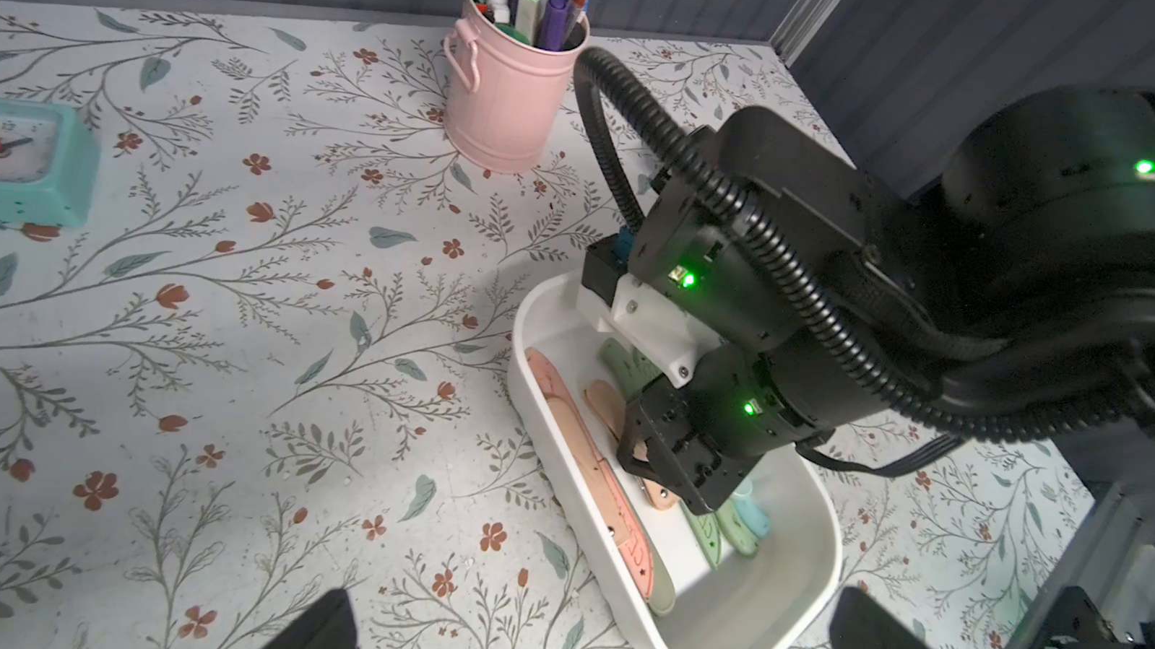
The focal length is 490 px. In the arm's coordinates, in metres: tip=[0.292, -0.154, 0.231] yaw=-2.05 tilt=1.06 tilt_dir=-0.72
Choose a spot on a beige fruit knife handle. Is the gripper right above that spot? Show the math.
Beige fruit knife handle: pixel (604, 402)
Going straight down, the gripper lands at: (440, 636)
Error right in the picture ≈ 0.096 m
Error up in the picture ≈ 0.142 m
Picture right, in the arm's axes = (cos(yaw), sin(yaw)) = (cos(-2.05), sin(-2.05)) = (-0.461, -0.887)
Picture up, in the arm's axes = (-sin(yaw), cos(yaw)) = (0.887, -0.461)
Move = error right * picture right + error up * picture up = 0.096 * (-0.461, -0.887) + 0.142 * (0.887, -0.461) = (0.082, -0.151) m
Goal = tip + move = (0.292, -0.154) + (0.082, -0.151) = (0.374, -0.305) m
Distance to move = sqrt(0.082^2 + (-0.151)^2) = 0.172 m
Lined up (within 0.02 m)? 0.172 >= 0.02, so no
